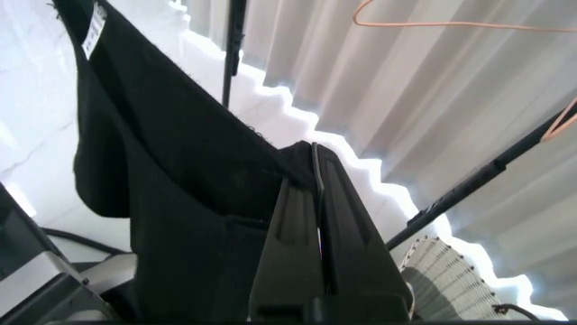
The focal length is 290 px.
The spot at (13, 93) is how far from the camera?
117.6 cm.
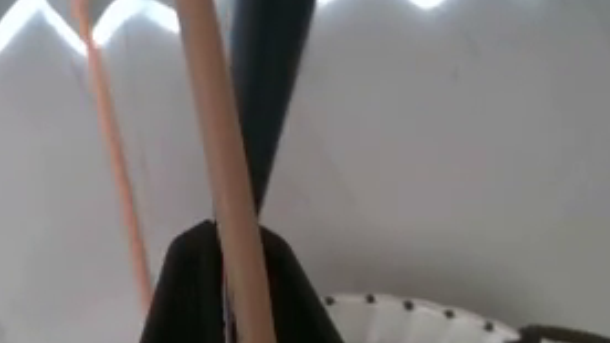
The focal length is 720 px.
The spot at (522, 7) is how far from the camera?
133.5 cm.
